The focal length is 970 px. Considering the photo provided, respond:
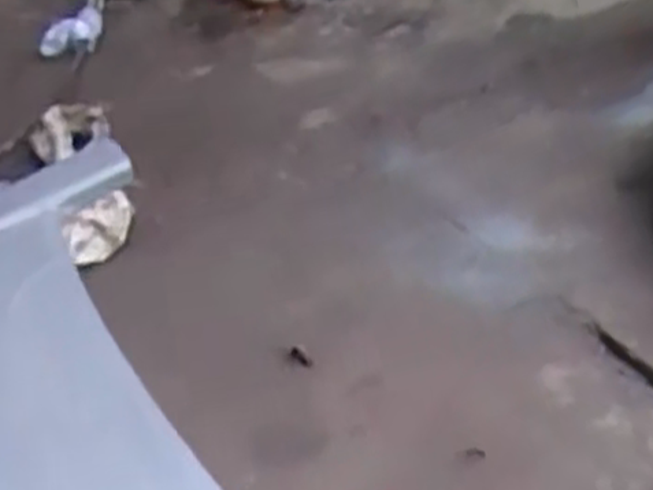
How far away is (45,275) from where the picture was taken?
0.635 meters

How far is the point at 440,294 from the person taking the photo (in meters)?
1.072

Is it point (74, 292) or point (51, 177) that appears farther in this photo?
point (51, 177)

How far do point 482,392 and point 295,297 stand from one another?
26.6cm

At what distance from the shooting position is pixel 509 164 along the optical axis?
124.6cm

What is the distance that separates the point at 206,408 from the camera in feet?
3.097

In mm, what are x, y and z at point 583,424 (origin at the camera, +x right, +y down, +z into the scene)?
(249, 176, 923)

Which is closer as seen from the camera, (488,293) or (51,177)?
(51,177)

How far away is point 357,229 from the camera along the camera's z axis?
121.9 cm

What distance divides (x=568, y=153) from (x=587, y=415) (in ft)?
1.449

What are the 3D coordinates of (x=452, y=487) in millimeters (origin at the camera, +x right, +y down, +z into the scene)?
(113, 217, 871)

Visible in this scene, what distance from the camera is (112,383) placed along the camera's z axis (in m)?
0.530

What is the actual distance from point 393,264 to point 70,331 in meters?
0.584

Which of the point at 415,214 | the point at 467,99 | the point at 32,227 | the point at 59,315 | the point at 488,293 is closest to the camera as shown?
the point at 59,315

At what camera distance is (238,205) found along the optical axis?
1.250 meters

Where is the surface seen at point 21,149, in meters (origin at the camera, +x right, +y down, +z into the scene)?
(-0.405, -0.131, 1.402)

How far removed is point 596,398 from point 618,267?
0.209m

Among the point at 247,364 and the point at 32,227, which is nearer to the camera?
the point at 32,227

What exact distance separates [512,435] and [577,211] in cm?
36.7

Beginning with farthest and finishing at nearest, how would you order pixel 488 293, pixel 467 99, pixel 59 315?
pixel 467 99, pixel 488 293, pixel 59 315

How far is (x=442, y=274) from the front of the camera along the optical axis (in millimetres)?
1093

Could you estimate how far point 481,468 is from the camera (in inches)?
34.98

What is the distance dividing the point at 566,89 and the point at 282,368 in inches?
28.08
